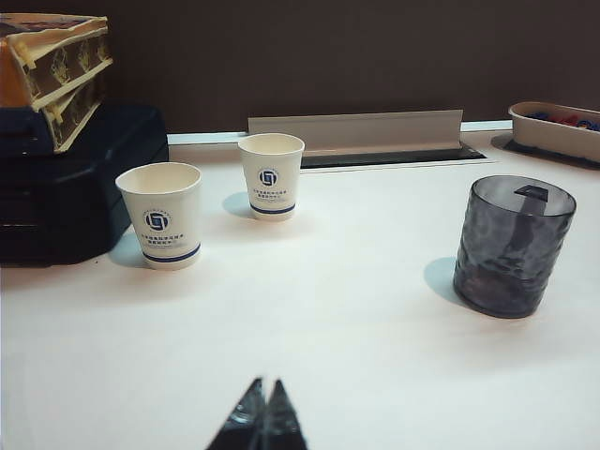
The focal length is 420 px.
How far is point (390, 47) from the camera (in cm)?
69.3
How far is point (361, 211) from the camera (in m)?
0.52
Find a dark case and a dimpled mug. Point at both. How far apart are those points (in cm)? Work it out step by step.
Dark case: pixel (66, 178), depth ≈ 38.4 cm
Dimpled mug: pixel (513, 247), depth ≈ 32.6 cm
Gap in the image plane ≈ 37.8 cm
Depth gap = 38.4 - 32.6 = 5.8 cm
Distance = sqrt(gap in the image plane^2 + depth gap^2) = sqrt(37.8^2 + 5.8^2) = 38.2 cm
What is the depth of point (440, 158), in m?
0.68
